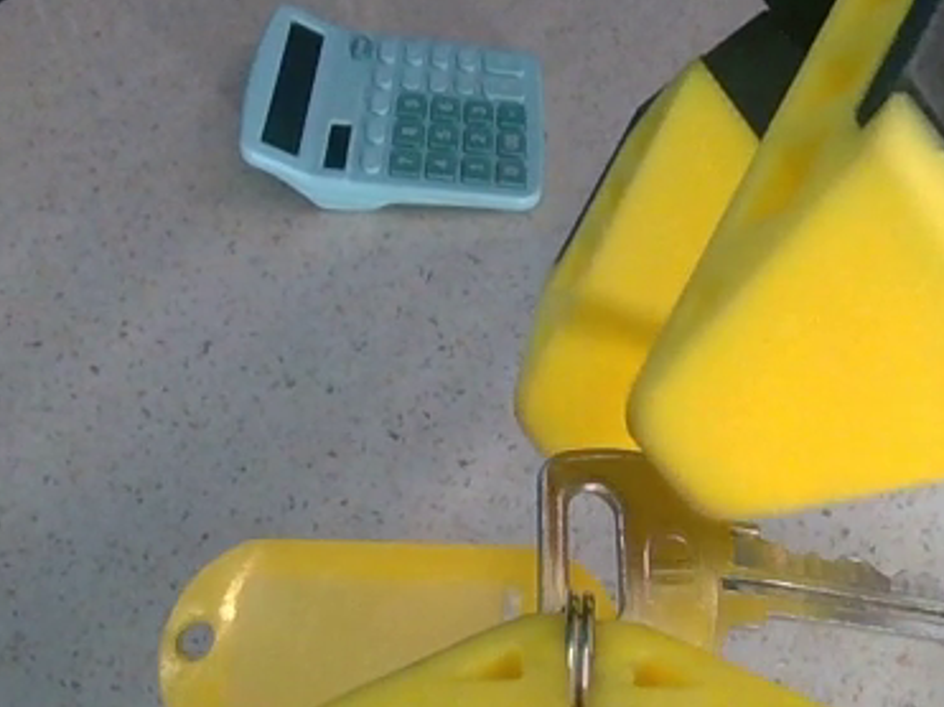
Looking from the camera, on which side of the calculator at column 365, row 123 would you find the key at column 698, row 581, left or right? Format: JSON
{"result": "right"}
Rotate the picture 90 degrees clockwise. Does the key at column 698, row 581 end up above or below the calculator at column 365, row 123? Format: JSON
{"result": "below"}
